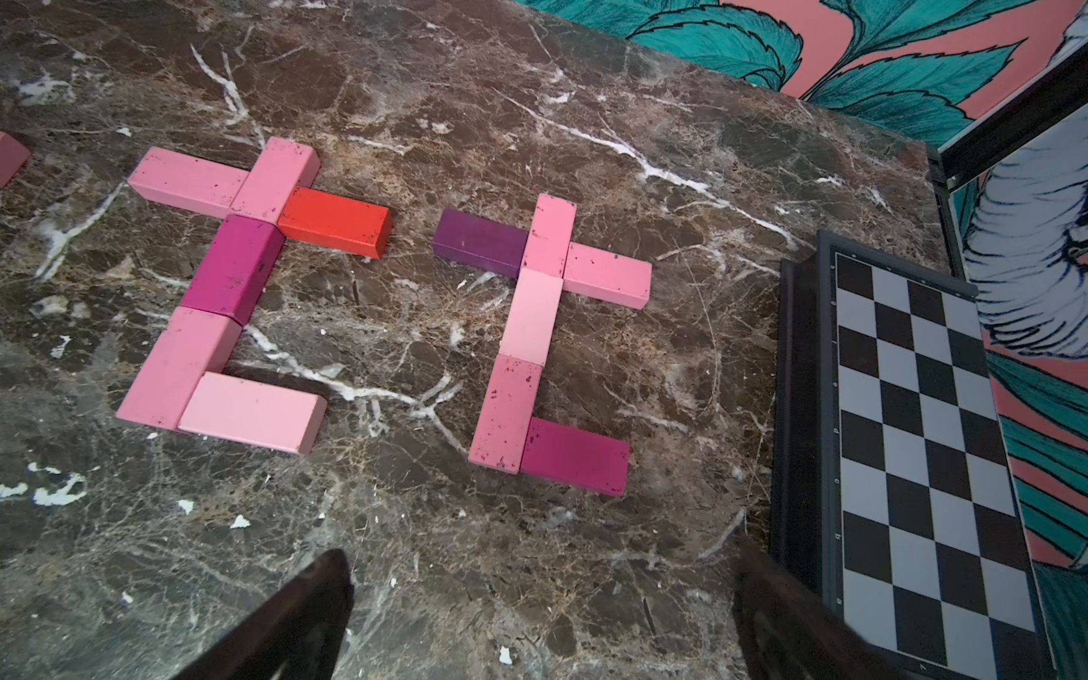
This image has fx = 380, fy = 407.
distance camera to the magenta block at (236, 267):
8.8 in.
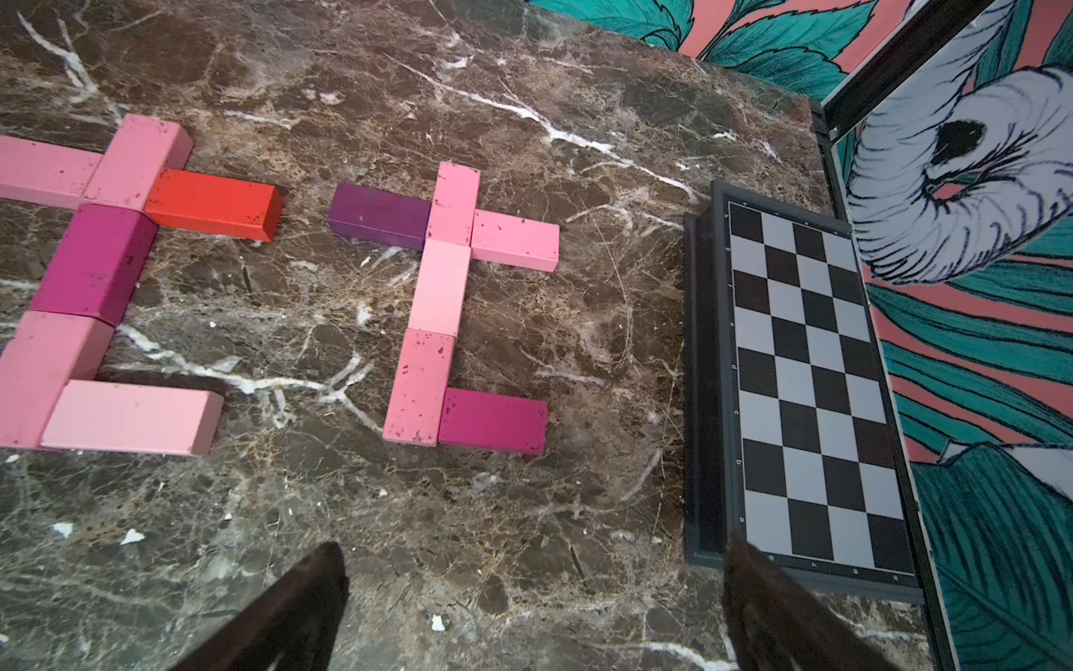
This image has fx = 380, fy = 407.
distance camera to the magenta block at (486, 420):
8.5 in.
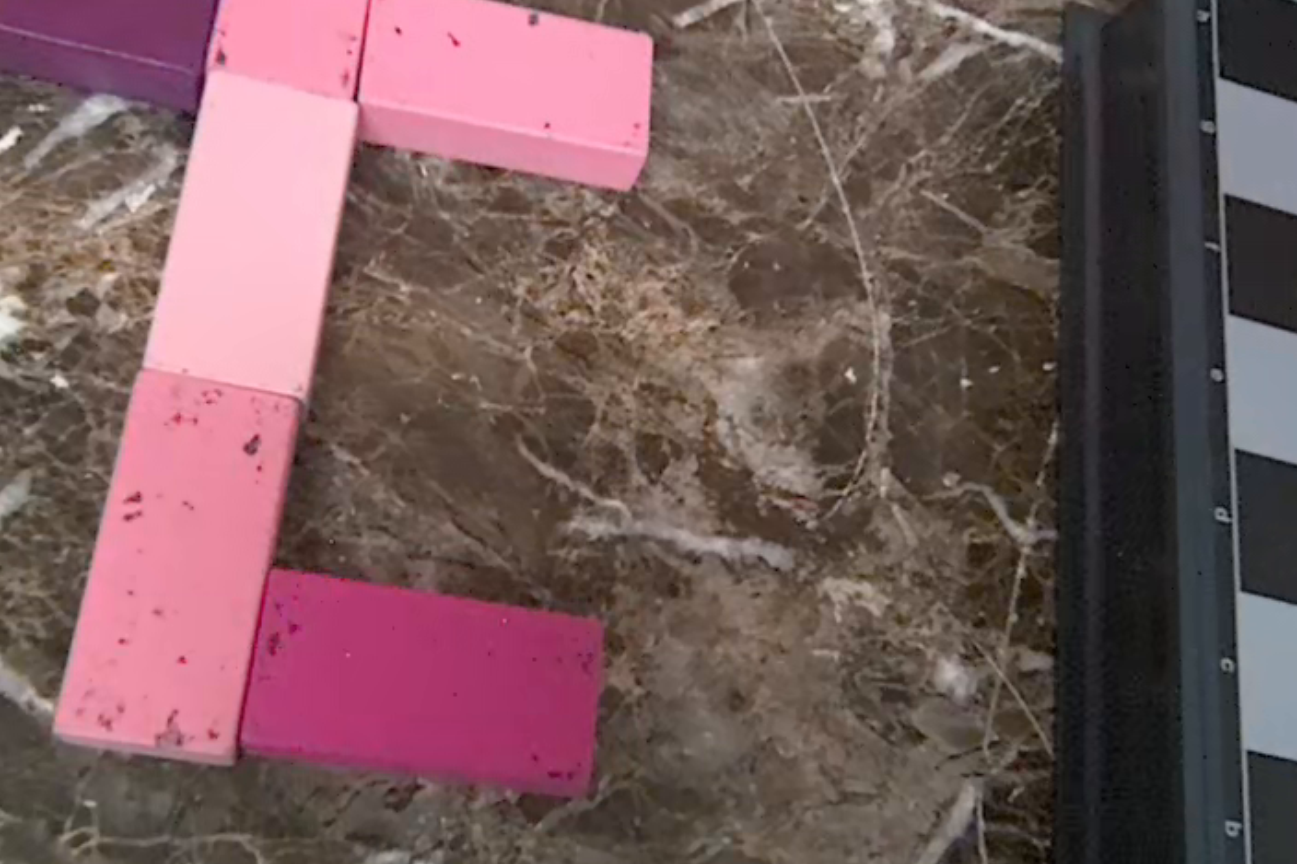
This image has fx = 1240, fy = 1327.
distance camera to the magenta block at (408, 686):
8.4 in.
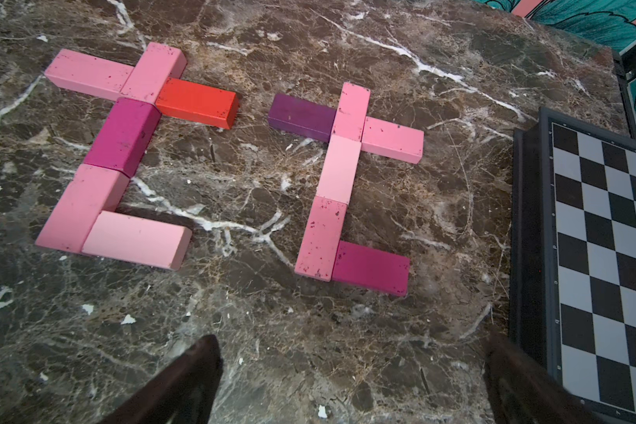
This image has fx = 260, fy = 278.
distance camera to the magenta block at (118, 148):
8.2 in.
